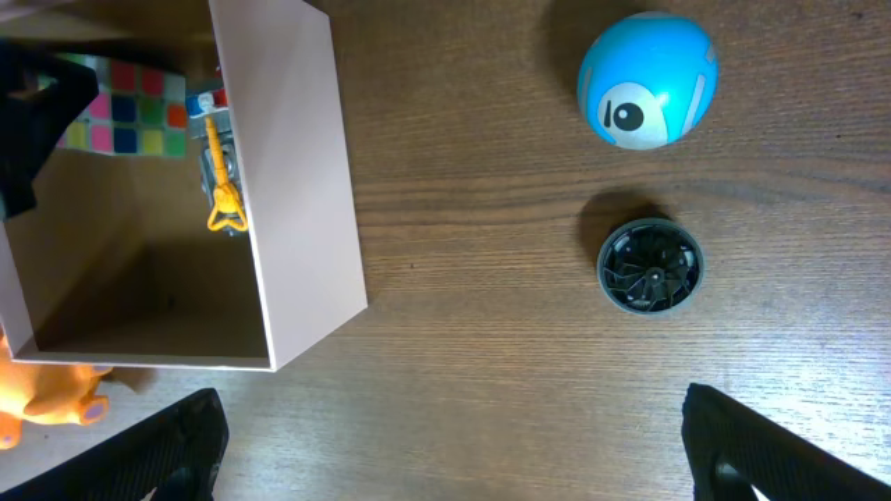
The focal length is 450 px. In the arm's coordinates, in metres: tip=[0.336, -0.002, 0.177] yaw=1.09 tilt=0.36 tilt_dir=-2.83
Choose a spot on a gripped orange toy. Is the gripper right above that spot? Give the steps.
Gripped orange toy: pixel (48, 391)
Spot straight below the gripper: (523, 253)
Offset right in the image ≈ -0.348 m
Offset up in the image ≈ -0.118 m
Image right, in the arm's axes = (cos(yaw), sin(yaw)) = (cos(1.09), sin(1.09)) = (0.462, 0.887)
Image up, in the arm's axes = (-sin(yaw), cos(yaw)) = (-0.887, 0.462)
Move = offset right × image right + offset up × image up = -0.348 × (0.462, 0.887) + (-0.118) × (-0.887, 0.462) = (-0.056, -0.363) m
New position = tip + move = (0.336, -0.002) + (-0.056, -0.363) = (0.280, -0.365) m
Length of the move = √((-0.056)² + (-0.363)²) = 0.367 m
Lined up (within 0.02 m)? 0.367 ≥ 0.02, so no
